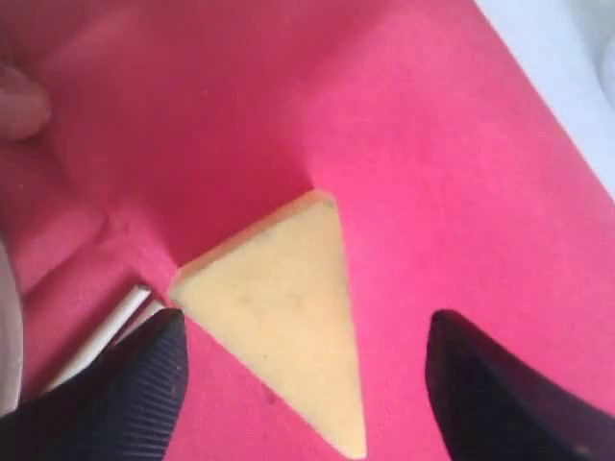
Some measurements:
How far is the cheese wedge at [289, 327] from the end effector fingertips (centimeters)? 0.8
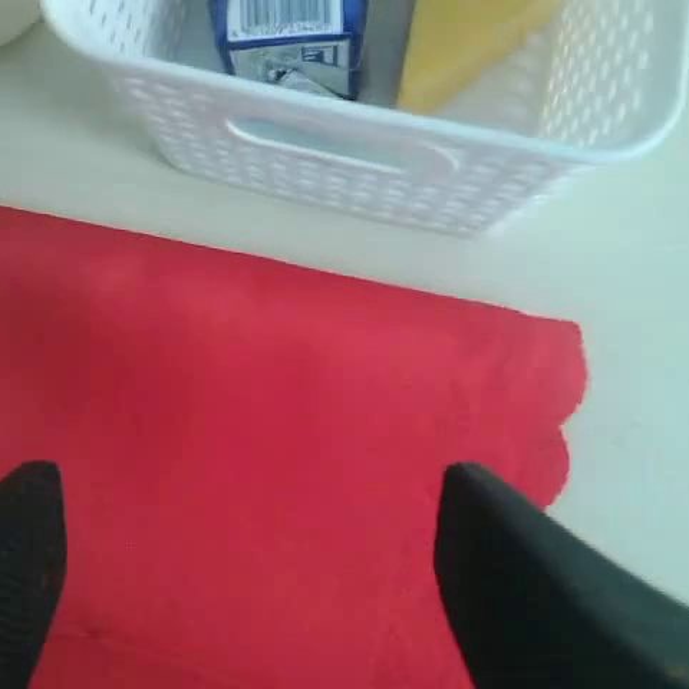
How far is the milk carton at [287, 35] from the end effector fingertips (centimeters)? 14.3
